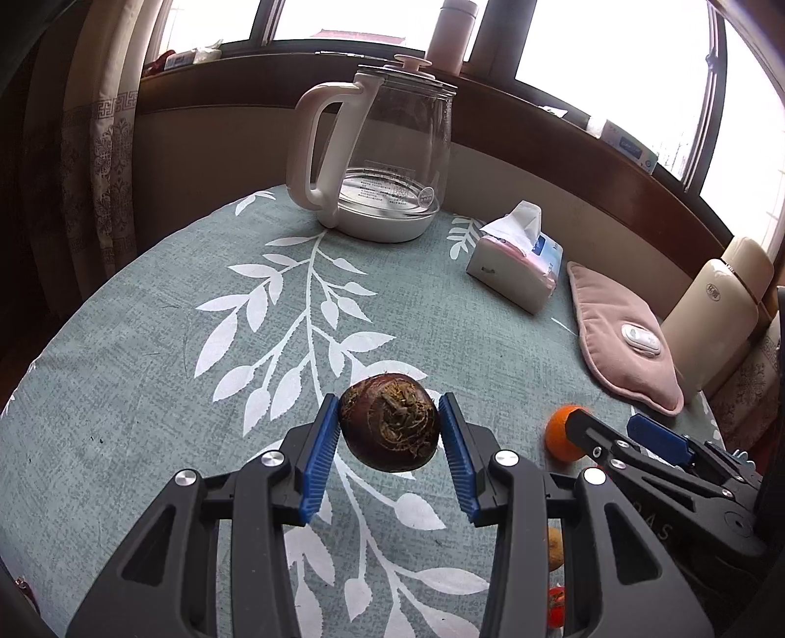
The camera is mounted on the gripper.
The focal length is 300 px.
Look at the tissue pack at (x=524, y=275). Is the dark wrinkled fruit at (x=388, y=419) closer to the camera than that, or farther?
Closer.

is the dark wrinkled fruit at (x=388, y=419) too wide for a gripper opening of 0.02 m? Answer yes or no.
Yes.

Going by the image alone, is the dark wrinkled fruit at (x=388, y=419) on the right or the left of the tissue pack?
Left.

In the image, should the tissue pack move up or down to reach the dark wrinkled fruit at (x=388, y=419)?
Down.

